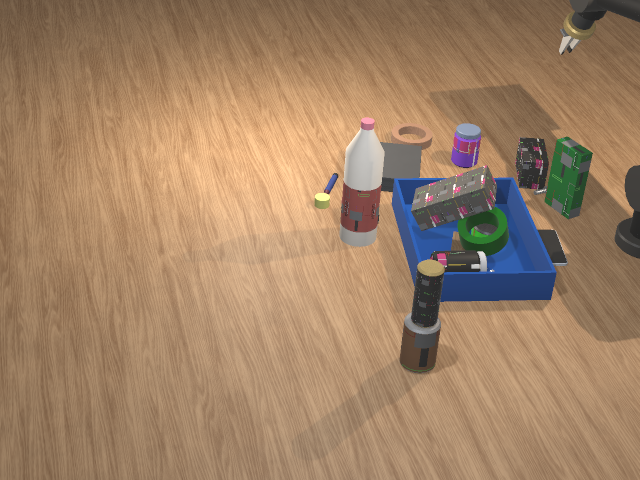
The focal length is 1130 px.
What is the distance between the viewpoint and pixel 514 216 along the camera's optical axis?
277.3 cm

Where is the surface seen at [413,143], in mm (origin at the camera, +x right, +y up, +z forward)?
(251, 259, 3029)

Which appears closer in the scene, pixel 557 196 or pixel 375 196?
pixel 375 196

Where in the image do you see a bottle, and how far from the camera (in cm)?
[362, 187], 256.1 cm

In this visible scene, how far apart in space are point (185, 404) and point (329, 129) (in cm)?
116.0

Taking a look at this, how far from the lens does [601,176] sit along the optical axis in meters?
2.98

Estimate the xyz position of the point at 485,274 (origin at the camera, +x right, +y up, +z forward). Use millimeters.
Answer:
(361, -75, 2462)

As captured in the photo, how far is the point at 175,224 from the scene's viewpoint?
105.89 inches

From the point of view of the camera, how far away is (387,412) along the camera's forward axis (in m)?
2.19

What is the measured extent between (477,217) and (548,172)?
1.473 ft

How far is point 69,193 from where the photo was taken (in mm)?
2777

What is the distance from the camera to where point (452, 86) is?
3.38m

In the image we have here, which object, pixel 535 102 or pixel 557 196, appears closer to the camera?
pixel 557 196

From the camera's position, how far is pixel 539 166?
287.2cm

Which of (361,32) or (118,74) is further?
(361,32)

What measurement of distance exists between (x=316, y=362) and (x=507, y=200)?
79.5 cm

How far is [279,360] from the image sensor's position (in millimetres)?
2301

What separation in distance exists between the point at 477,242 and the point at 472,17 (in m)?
1.48
